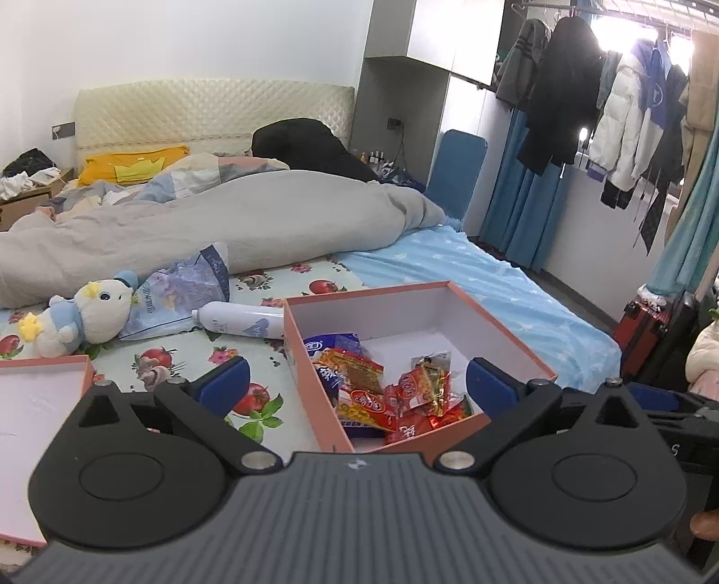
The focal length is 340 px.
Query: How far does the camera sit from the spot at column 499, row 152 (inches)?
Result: Approx. 92.5in
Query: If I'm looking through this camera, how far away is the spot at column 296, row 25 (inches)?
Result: Approx. 65.7in
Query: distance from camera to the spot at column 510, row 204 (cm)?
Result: Approx. 244.3cm
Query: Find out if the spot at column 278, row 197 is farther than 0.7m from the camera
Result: Yep
